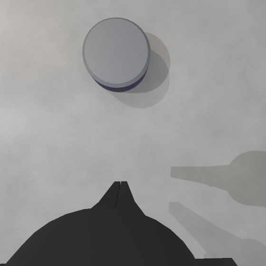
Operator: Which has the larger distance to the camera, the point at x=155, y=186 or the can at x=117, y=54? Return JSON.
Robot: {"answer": "point at x=155, y=186"}
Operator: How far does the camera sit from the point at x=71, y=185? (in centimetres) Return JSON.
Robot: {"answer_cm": 23.0}
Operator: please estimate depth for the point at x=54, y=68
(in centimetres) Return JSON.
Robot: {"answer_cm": 22.0}
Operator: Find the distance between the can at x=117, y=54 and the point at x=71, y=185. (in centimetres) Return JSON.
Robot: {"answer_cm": 19.3}
